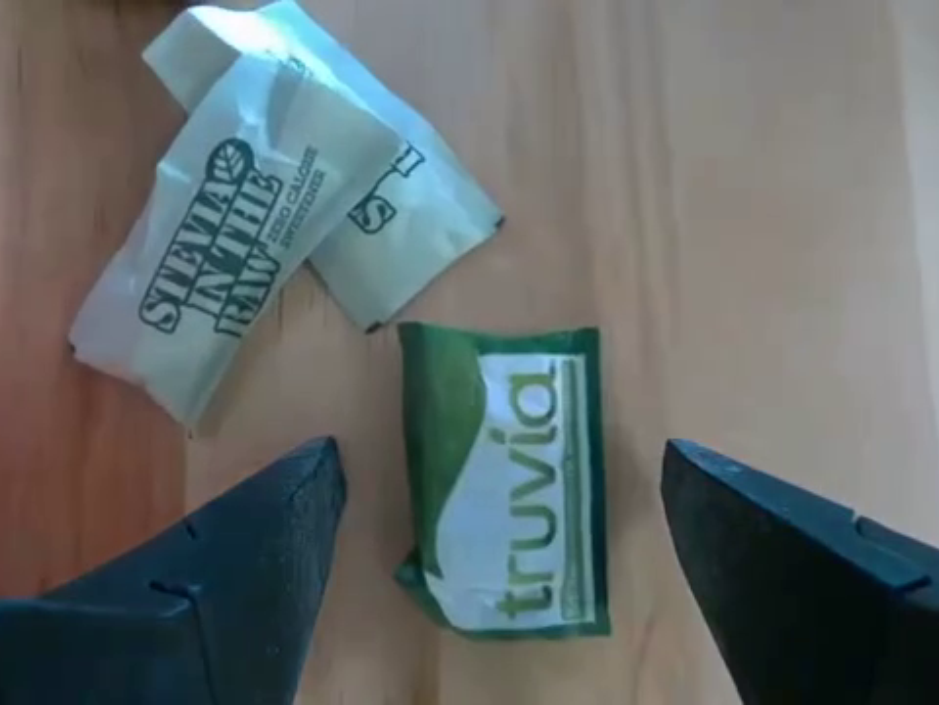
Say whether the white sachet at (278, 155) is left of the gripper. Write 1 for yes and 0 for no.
1

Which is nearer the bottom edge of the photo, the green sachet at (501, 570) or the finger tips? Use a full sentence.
The green sachet at (501, 570) is closer to the bottom edge than the finger tips.

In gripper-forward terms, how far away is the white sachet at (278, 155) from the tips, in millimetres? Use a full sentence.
Counting only the direction the gripper points, the white sachet at (278, 155) is ahead of the jaw tips by 16 millimetres.

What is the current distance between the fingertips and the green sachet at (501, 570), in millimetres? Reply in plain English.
Straight-line range from the fingertips to the green sachet at (501, 570): 18 millimetres.

